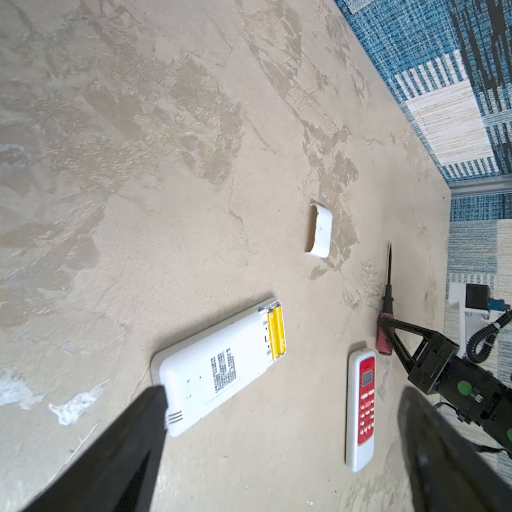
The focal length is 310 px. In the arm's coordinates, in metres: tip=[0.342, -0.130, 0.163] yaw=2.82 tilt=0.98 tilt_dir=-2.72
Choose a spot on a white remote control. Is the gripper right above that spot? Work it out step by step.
White remote control: pixel (361, 361)
Where the gripper would land: (100, 336)
Gap right in the image ≈ 0.307 m
Gap up in the image ≈ -0.074 m
Image right, in the arm's axes = (cos(yaw), sin(yaw)) = (cos(2.82), sin(2.82)) = (-0.949, 0.316)
Image up, in the arm's axes = (-sin(yaw), cos(yaw)) = (-0.316, -0.949)
Move = gap right · image right + gap up · image up = 0.307 · (-0.949, 0.316) + (-0.074) · (-0.316, -0.949) = (-0.268, 0.167) m
New position = tip + move = (0.342, -0.130) + (-0.268, 0.167) = (0.074, 0.037) m
Length of the move = √((-0.268)² + 0.167²) = 0.316 m
Lined up (within 0.02 m)? 0.316 ≥ 0.02, so no
